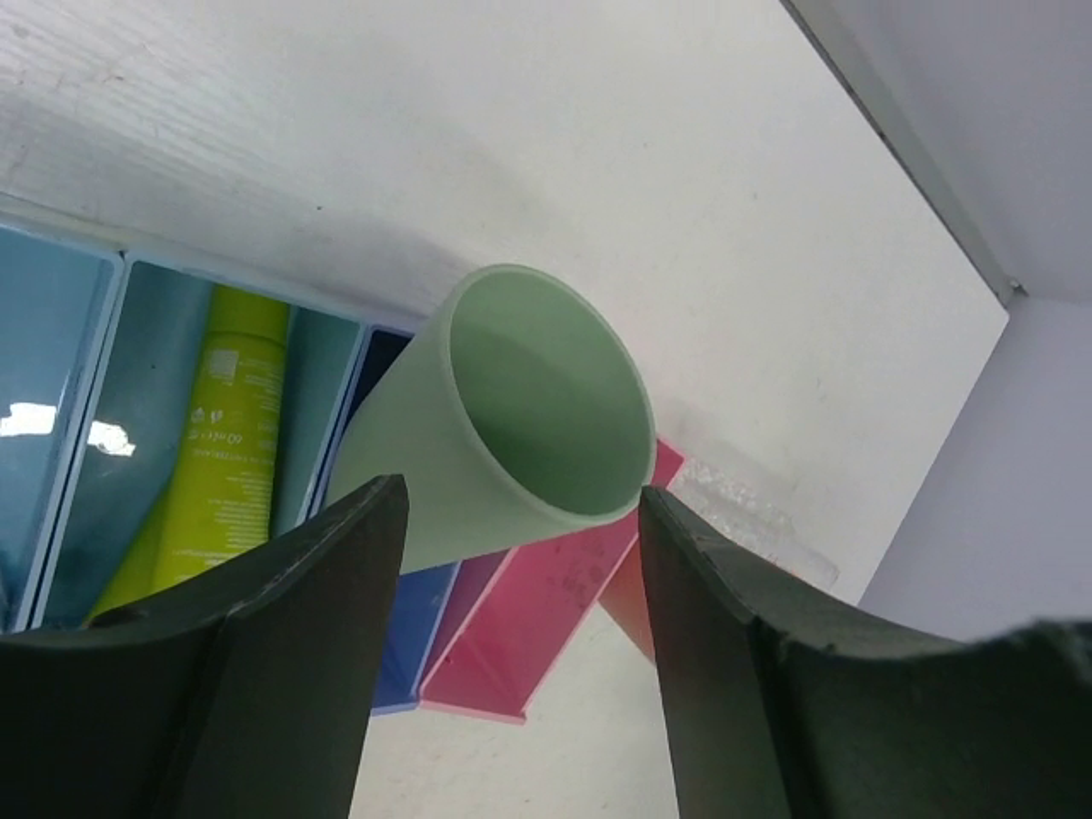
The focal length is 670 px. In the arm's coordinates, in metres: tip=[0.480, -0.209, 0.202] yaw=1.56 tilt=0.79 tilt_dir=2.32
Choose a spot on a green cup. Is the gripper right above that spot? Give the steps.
Green cup: pixel (514, 425)
Spot straight below the gripper: (417, 422)
Gap right in the picture ≈ 0.061 m
Gap up in the picture ≈ -0.029 m
Picture right, in the arm's axes = (cos(yaw), sin(yaw)) = (cos(1.56), sin(1.56)) = (0.011, 1.000)
Picture up, in the arm's axes = (-sin(yaw), cos(yaw)) = (-1.000, 0.011)
Move = gap right × picture right + gap up × picture up = 0.061 × (0.011, 1.000) + (-0.029) × (-1.000, 0.011) = (0.030, 0.061) m
Goal = tip + move = (0.480, -0.209) + (0.030, 0.061) = (0.510, -0.148) m
Length of the move = √(0.030² + 0.061²) = 0.068 m
Lined up (within 0.02 m)? 0.068 ≥ 0.02, so no
